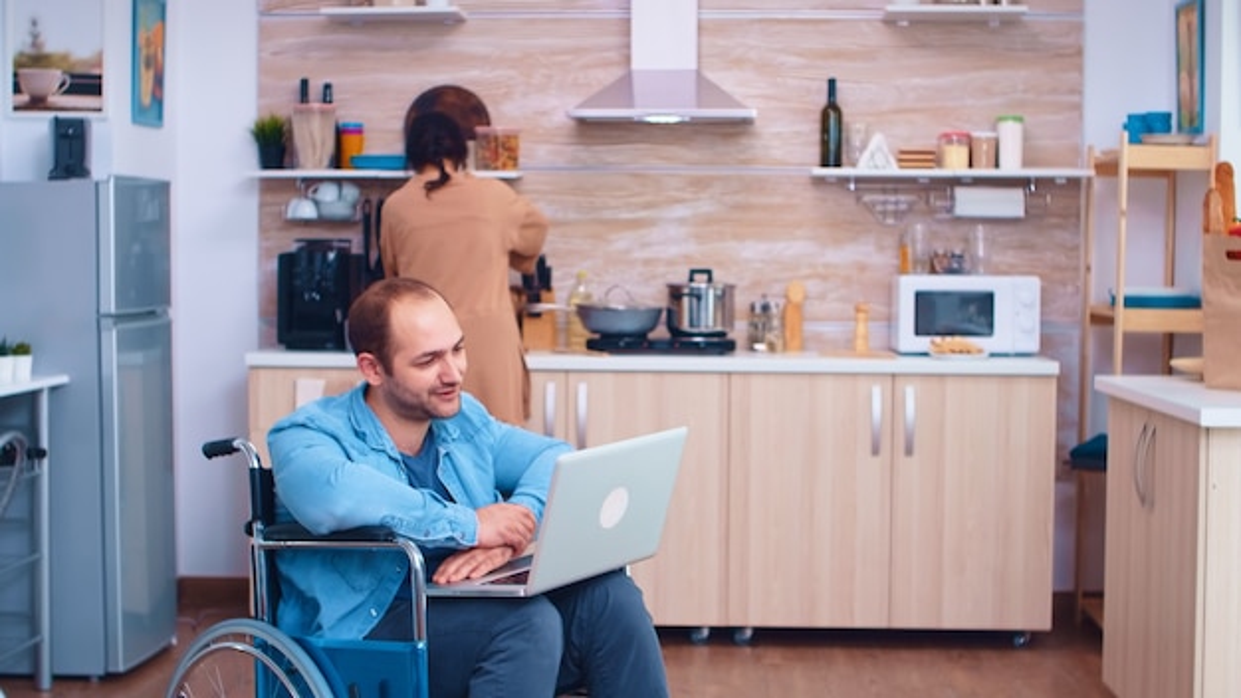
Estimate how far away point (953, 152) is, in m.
5.301
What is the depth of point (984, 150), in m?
5.305
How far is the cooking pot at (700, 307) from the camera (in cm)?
523.4
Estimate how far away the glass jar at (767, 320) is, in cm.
542.2
